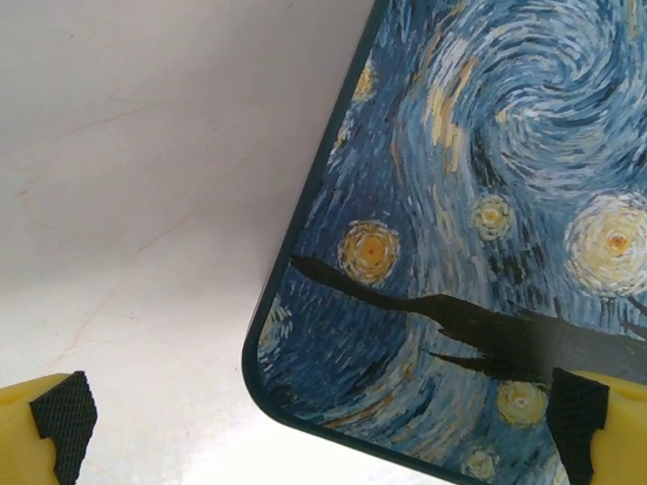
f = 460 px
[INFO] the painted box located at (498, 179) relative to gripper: Right: 39 millimetres, up: 36 millimetres, forward: 27 millimetres.
